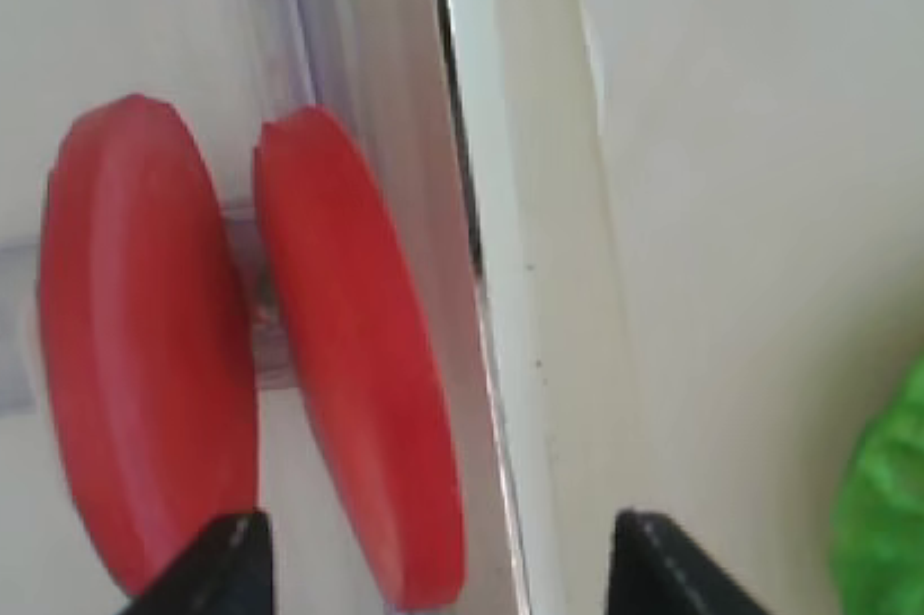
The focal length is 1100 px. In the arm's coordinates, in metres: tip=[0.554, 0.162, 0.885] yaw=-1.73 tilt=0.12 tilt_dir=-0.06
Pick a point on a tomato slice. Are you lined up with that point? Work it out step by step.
Tomato slice: pixel (354, 323)
Spot straight below the gripper: (443, 481)
Offset right in the picture ≈ -0.011 m
Offset up in the picture ≈ 0.019 m
Picture right, in the arm's axes = (cos(yaw), sin(yaw)) = (cos(-1.73), sin(-1.73)) = (-0.159, -0.987)
Picture up, in the arm's axes = (-sin(yaw), cos(yaw)) = (0.987, -0.159)
Move = offset right × picture right + offset up × picture up = -0.011 × (-0.159, -0.987) + 0.019 × (0.987, -0.159) = (0.021, 0.008) m
Target = tip + move = (0.554, 0.162) + (0.021, 0.008) = (0.575, 0.170) m
Distance to move = √(0.021² + 0.008²) = 0.022 m
Lined up (within 0.02 m)? 0.022 ≥ 0.02, so no
